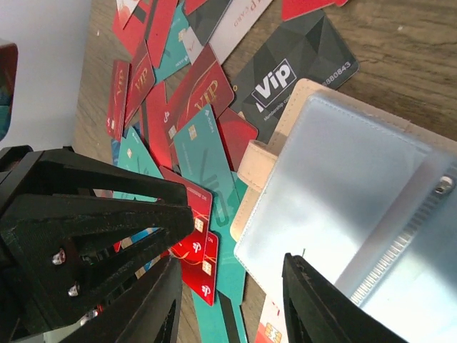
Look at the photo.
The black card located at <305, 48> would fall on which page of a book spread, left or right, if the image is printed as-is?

Right.

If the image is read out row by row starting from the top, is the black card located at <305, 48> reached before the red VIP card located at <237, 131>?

Yes.

